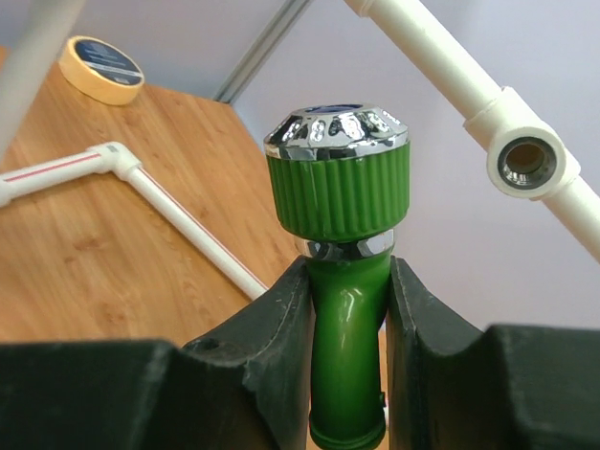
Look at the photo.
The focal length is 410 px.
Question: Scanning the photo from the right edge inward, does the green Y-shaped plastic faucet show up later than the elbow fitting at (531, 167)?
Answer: yes

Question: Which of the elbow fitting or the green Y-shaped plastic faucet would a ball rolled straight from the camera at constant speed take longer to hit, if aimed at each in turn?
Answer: the elbow fitting

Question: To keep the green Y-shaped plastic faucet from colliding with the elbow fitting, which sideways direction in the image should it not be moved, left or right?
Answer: right

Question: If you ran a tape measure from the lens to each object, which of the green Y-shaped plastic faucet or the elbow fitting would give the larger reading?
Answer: the elbow fitting

